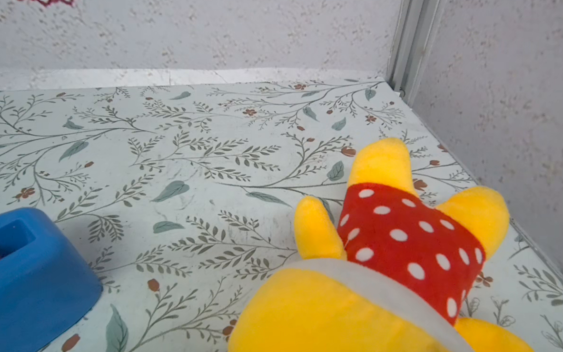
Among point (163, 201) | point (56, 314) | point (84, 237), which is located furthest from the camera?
point (163, 201)

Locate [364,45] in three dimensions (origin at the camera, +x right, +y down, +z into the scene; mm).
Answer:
(124, -178, 480)

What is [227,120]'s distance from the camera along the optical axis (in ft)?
1.215

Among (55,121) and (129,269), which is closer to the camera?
(129,269)

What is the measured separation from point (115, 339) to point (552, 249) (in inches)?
14.24

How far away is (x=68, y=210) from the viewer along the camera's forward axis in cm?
25.9

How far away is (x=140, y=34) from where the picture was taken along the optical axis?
0.431 metres

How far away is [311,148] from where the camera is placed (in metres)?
0.333

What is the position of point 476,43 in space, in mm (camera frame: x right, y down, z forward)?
(225, -142, 371)

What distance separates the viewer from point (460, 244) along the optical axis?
0.620 ft

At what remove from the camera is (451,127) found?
0.409 m

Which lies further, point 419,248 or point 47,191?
point 47,191

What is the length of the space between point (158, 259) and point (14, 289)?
8.2 centimetres

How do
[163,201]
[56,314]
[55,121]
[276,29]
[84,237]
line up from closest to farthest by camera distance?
1. [56,314]
2. [84,237]
3. [163,201]
4. [55,121]
5. [276,29]

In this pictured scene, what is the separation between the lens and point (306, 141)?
34.2cm

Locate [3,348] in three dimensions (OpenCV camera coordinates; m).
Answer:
(-0.140, 0.082, 0.161)

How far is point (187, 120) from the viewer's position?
367mm

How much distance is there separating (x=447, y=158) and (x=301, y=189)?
16.2cm

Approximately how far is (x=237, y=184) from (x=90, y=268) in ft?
0.412

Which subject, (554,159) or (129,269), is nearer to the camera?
(129,269)

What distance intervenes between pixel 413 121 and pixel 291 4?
0.705 feet

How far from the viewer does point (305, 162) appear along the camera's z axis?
0.315 meters

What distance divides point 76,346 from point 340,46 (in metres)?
0.446
